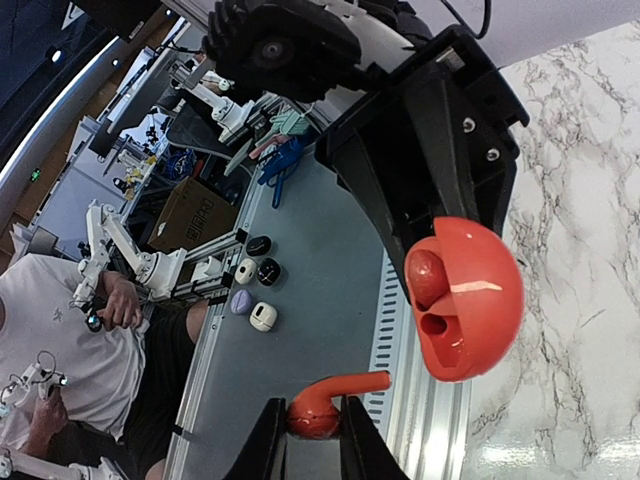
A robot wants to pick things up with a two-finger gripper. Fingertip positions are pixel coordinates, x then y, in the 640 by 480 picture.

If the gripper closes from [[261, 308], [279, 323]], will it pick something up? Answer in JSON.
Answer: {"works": true}

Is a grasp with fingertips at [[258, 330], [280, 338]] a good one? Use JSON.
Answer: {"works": false, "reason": "finger_hits_object"}

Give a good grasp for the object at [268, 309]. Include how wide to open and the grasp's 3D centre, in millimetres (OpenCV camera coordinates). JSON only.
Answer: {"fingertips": [[260, 336], [276, 302]], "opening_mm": 63, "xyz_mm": [-71, 134, 554]}

